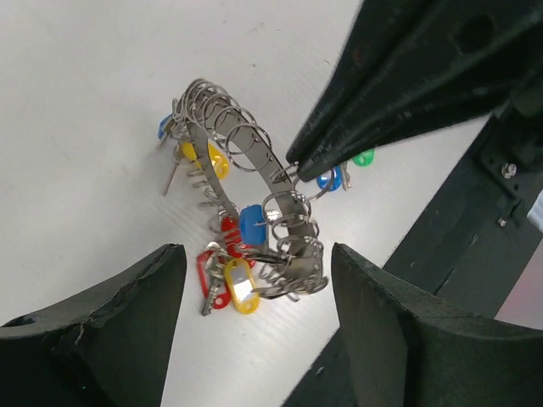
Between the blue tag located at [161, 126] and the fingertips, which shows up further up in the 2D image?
In the 2D image, the blue tag located at [161, 126] appears further up.
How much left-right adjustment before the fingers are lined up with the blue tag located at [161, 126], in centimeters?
Best guess: 8 centimeters to the left.
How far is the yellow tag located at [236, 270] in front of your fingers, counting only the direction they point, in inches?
3 inches from the fingertips.
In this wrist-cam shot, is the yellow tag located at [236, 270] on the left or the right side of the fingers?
Easy: left.
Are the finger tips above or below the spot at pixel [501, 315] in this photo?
The finger tips appear above the spot at pixel [501, 315] in the photo.
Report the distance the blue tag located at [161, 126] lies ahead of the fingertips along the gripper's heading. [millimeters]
163 millimeters.
